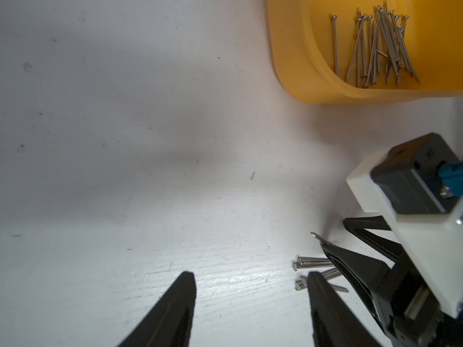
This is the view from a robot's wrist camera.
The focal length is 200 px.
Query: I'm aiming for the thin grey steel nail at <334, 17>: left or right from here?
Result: right
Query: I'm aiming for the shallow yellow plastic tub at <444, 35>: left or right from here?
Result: right
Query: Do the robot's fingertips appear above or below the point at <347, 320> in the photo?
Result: above
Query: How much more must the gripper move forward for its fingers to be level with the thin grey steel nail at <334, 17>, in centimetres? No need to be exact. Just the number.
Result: 20
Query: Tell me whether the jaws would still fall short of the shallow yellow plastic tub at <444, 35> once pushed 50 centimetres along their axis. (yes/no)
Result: no
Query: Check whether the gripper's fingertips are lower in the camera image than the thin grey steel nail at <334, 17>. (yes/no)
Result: yes
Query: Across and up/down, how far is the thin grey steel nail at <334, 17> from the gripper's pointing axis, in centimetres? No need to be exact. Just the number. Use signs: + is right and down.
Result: 9, -13
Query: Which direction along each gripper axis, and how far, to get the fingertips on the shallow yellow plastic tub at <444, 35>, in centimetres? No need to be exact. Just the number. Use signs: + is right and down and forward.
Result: 23, -12, 22
